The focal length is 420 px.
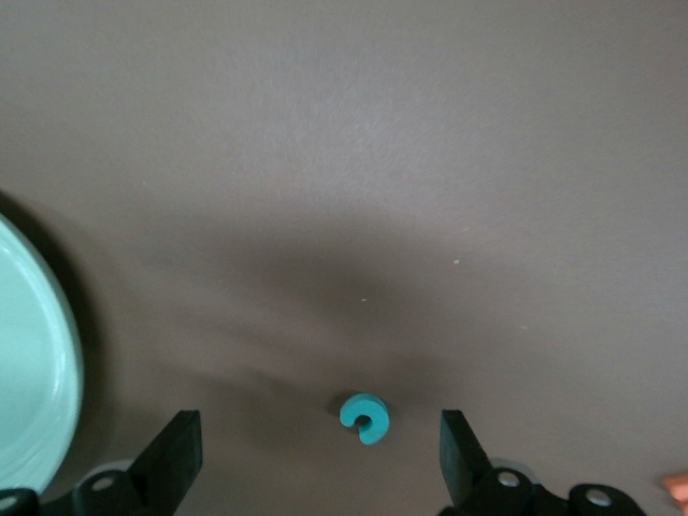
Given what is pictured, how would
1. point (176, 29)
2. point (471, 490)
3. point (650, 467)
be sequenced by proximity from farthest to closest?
point (650, 467)
point (176, 29)
point (471, 490)

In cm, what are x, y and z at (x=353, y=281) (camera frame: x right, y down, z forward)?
(0.3, 0.9, 20.9)

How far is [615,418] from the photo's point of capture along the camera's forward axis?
0.724ft

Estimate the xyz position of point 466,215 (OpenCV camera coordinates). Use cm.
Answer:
(5.8, -2.3, 20.4)

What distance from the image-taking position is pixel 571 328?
0.698 ft

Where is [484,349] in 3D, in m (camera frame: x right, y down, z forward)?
(0.071, 0.045, 0.215)

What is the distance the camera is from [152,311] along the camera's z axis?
0.211 meters

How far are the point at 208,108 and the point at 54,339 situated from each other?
0.133 m

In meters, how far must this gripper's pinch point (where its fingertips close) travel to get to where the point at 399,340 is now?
0.066

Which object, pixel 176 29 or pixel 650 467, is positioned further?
pixel 650 467

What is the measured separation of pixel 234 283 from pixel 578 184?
176 mm

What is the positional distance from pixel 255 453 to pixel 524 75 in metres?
0.234

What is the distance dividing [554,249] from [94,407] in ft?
0.826

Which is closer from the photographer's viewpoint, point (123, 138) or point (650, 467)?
point (123, 138)

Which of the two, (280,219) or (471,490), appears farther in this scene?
(280,219)

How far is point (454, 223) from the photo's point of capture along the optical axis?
204 mm

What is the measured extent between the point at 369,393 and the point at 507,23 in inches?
7.54

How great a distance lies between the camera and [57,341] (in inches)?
7.78

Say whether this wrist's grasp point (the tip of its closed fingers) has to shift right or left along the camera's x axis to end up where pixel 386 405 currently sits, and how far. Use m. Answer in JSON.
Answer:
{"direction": "right", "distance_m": 0.031}

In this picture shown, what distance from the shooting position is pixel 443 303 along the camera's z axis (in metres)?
0.211

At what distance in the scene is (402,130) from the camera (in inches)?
7.77

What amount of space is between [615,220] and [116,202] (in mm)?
245

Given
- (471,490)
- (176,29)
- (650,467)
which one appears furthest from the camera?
(650,467)

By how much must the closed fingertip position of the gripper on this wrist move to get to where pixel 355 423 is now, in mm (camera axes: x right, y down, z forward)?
(15, 23, 57)

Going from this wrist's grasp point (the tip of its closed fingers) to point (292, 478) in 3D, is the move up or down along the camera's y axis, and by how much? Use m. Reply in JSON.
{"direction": "down", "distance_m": 0.056}

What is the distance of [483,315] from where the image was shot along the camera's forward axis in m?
0.212

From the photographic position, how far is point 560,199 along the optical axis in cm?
20.2
